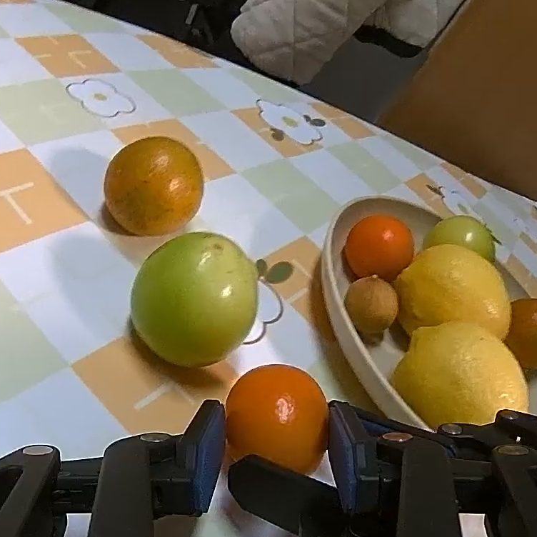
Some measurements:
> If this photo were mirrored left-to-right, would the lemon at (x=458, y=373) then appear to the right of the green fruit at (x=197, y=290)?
No
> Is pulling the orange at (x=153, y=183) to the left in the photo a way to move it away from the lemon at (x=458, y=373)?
Yes
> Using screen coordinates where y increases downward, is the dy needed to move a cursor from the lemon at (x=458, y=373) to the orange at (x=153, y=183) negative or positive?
Negative
